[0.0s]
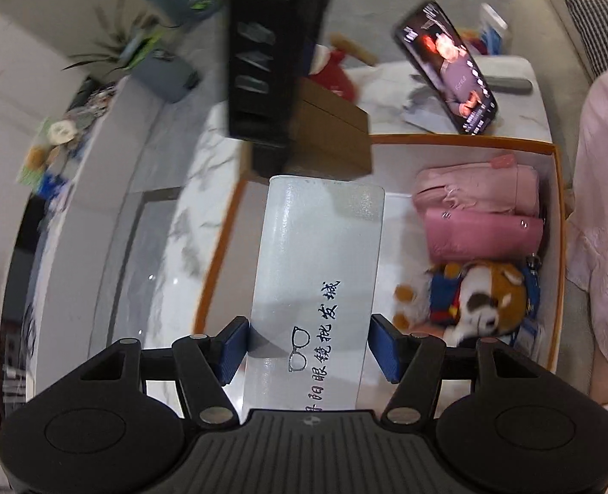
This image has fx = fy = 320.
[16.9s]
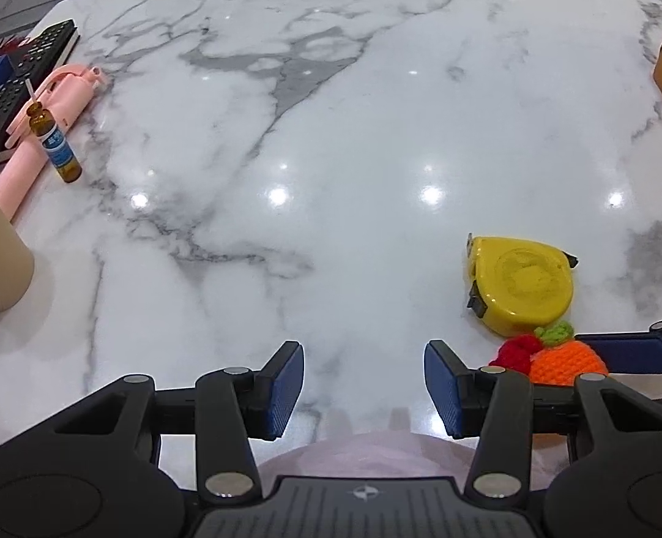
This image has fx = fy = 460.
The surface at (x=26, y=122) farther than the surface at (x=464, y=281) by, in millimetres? 54 millimetres
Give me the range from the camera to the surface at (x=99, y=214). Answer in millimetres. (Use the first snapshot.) 1296 millimetres
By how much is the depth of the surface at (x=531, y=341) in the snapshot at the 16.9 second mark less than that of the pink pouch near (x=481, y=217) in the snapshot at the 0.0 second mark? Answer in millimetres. 29 millimetres
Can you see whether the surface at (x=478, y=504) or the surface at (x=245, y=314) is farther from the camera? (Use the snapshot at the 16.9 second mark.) The surface at (x=245, y=314)
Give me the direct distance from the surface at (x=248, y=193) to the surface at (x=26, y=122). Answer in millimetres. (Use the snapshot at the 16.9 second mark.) 197 millimetres
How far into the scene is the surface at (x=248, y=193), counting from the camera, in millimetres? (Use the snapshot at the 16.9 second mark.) 261 millimetres
